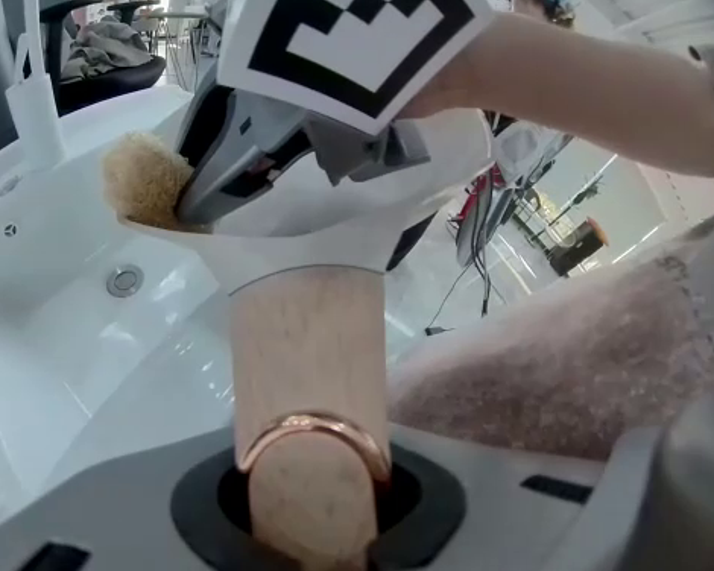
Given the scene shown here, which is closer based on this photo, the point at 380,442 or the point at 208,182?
the point at 380,442

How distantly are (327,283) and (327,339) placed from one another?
19mm

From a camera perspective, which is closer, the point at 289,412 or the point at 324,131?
the point at 289,412

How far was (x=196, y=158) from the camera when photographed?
0.427ft

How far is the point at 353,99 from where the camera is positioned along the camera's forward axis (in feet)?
0.224

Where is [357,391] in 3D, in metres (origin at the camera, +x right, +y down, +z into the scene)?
(0.001, 0.033, 0.068)

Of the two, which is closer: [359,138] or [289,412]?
[289,412]

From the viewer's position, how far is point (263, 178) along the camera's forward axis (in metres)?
0.125

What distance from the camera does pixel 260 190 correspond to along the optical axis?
4.85 inches

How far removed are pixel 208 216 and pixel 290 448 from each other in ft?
0.459

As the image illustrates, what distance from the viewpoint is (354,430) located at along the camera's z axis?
0.207 feet

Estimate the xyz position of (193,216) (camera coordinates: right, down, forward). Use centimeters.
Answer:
(-10.2, -4.7, 12.1)

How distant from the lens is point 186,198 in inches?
4.50

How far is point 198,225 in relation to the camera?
5.25 inches

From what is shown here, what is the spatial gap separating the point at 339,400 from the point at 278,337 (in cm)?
2.7

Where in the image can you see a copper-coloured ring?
[313, 424]

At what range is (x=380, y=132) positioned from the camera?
8.5cm

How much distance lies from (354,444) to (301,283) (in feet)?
0.179
